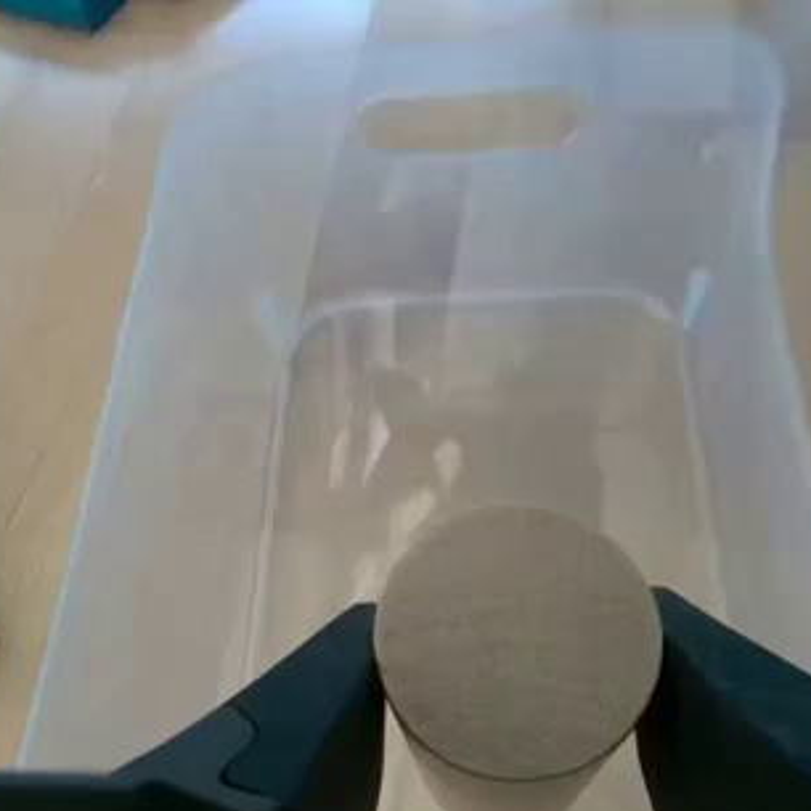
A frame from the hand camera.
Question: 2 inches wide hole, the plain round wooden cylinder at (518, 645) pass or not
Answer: Yes.

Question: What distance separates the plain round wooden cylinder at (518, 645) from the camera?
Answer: 8.5 centimeters.

